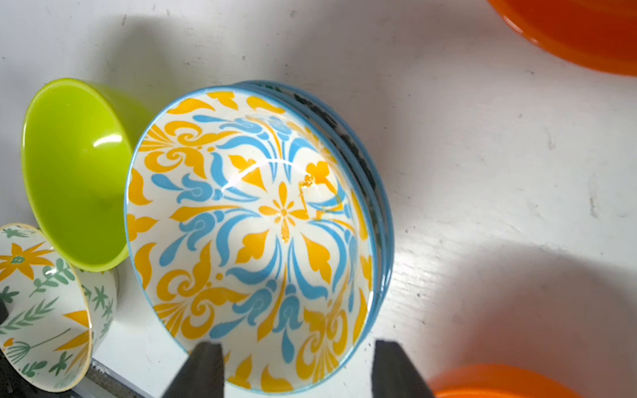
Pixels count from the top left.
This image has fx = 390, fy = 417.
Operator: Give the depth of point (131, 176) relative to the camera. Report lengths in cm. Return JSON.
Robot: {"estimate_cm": 17}
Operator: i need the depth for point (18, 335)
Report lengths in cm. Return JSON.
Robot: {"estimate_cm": 32}
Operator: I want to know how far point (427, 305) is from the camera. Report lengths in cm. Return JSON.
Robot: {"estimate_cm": 22}
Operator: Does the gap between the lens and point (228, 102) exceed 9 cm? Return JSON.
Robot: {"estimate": true}
